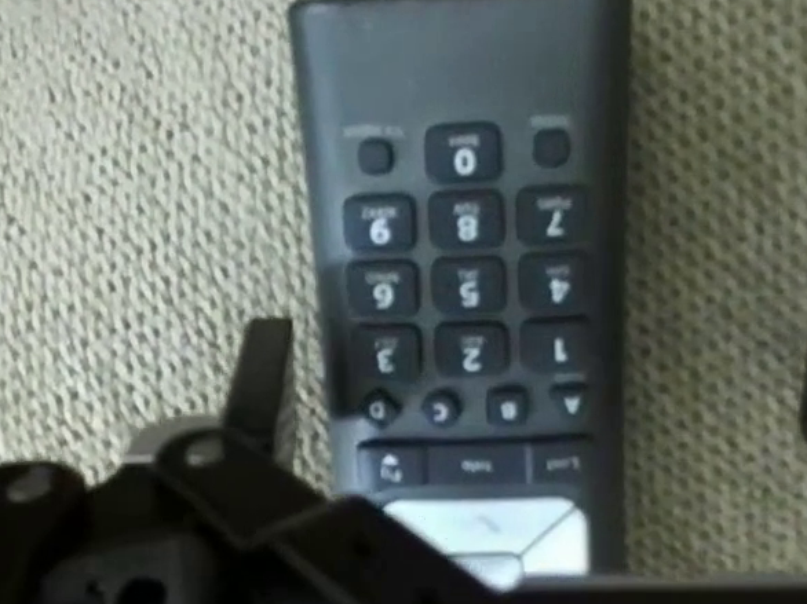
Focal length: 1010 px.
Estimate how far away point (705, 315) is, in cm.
16.6
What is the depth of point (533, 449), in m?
0.150
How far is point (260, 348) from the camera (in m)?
0.148
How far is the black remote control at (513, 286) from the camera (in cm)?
14.6
